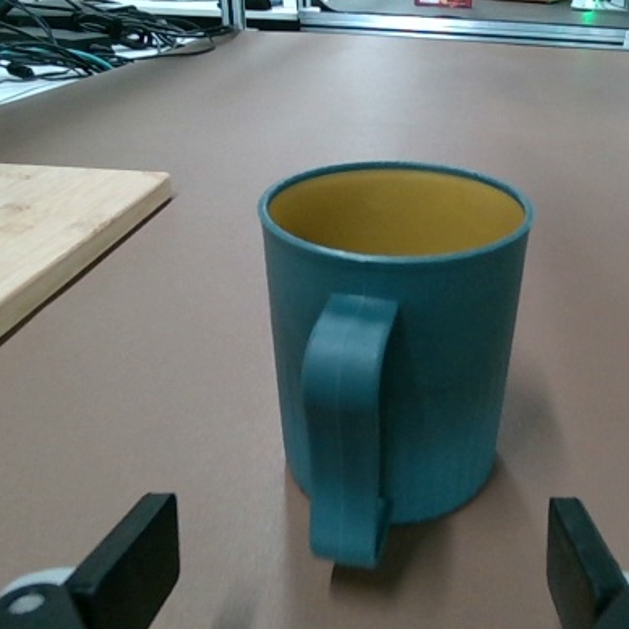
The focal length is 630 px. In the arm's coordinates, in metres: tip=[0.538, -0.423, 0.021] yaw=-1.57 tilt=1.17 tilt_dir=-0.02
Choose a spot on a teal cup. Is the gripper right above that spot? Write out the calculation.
Teal cup: at (394, 258)
Going straight down, the gripper lands at: (365, 507)
Error right in the image ≈ 0.006 m
Error up in the image ≈ 0.015 m
Image right, in the arm's axes = (cos(yaw), sin(yaw)) = (cos(-1.57), sin(-1.57)) = (0.001, -1.000)
Image up, in the arm's axes = (-sin(yaw), cos(yaw)) = (1.000, 0.001)
Move = error right × image right + error up × image up = 0.006 × (0.001, -1.000) + 0.015 × (1.000, 0.001) = (0.015, -0.006) m
Target = tip + move = (0.538, -0.423) + (0.015, -0.006) = (0.553, -0.429) m
Distance to move = √(0.015² + (-0.006)²) = 0.016 m
Lined up (within 0.02 m)? 0.016 < 0.02, so yes
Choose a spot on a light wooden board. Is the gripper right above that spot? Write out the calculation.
Light wooden board: at (41, 221)
Going straight down, the gripper lands at: (365, 507)
Error right in the image ≈ -0.199 m
Error up in the image ≈ 0.217 m
Image right, in the arm's axes = (cos(yaw), sin(yaw)) = (cos(-1.57), sin(-1.57)) = (0.001, -1.000)
Image up, in the arm's axes = (-sin(yaw), cos(yaw)) = (1.000, 0.001)
Move = error right × image right + error up × image up = -0.199 × (0.001, -1.000) + 0.217 × (1.000, 0.001) = (0.217, 0.199) m
Target = tip + move = (0.538, -0.423) + (0.217, 0.199) = (0.755, -0.224) m
Distance to move = √(0.217² + 0.199²) = 0.294 m
Lined up (within 0.02 m)? 0.294 ≥ 0.02, so no
